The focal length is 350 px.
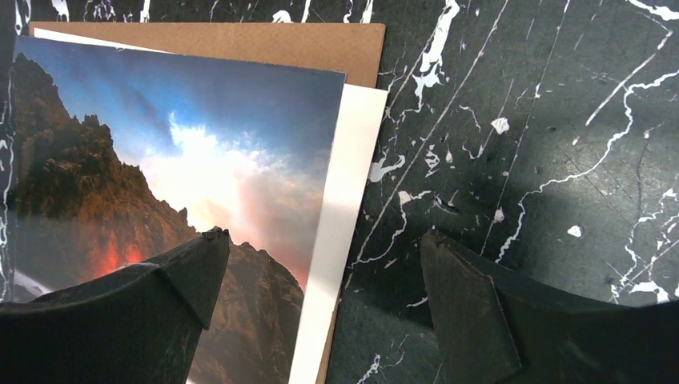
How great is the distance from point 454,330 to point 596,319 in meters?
0.064

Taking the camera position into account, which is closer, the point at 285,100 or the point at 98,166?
the point at 285,100

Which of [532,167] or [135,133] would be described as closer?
[532,167]

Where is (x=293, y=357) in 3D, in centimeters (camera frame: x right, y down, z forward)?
(-2.6, 8.9, 19.0)

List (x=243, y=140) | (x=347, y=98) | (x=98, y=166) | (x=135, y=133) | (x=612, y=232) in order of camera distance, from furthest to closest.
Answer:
(x=98, y=166) > (x=135, y=133) > (x=243, y=140) > (x=347, y=98) > (x=612, y=232)

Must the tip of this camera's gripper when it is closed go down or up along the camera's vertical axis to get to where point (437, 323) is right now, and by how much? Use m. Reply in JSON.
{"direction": "down", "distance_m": 0.029}

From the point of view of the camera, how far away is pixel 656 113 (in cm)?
11.6

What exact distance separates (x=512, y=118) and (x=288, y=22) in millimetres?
118

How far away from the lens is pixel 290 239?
185mm

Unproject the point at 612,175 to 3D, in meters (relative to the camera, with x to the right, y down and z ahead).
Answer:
(0.098, -0.007, 0.123)

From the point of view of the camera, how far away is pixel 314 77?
0.171 meters

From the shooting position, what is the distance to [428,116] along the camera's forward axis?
0.492 feet

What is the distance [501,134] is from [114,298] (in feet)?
0.452

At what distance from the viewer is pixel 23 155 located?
30.5 cm

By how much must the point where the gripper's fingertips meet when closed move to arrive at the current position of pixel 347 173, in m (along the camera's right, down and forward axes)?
(0.011, -0.028, 0.019)

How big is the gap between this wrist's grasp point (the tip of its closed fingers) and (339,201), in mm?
27

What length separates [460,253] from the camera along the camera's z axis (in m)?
0.110

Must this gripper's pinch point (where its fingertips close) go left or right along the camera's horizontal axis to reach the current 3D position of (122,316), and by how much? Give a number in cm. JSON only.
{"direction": "left", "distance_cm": 4.0}

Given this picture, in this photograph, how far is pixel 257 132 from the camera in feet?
0.620

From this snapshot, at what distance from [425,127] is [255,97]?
0.309ft

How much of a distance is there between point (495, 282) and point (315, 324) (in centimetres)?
11.9

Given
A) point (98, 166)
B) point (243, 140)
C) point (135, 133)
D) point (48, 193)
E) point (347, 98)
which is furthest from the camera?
point (48, 193)

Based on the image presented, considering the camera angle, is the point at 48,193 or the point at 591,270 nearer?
the point at 591,270

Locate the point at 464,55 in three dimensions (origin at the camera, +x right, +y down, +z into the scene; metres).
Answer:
(0.051, -0.057, 0.141)

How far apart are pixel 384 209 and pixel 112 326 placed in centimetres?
11.5

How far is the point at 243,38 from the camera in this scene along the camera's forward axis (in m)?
0.189

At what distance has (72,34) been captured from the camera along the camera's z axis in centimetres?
25.8
